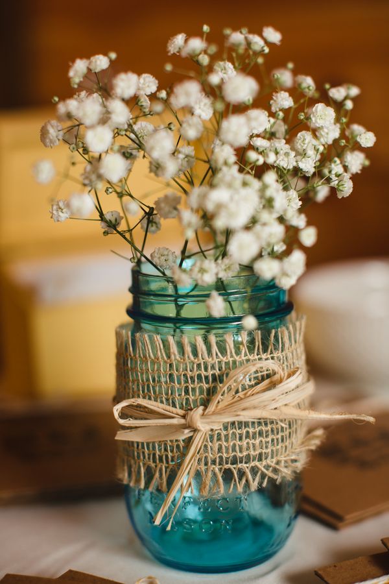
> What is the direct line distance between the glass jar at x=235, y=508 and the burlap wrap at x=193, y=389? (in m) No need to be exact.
0.06 metres
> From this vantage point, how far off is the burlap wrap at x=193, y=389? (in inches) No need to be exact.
17 inches
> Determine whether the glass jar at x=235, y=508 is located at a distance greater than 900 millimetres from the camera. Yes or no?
no
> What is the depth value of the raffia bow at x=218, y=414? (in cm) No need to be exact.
42 centimetres
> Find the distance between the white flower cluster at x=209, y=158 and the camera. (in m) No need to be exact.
0.42 metres
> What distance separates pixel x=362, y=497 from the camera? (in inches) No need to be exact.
20 inches
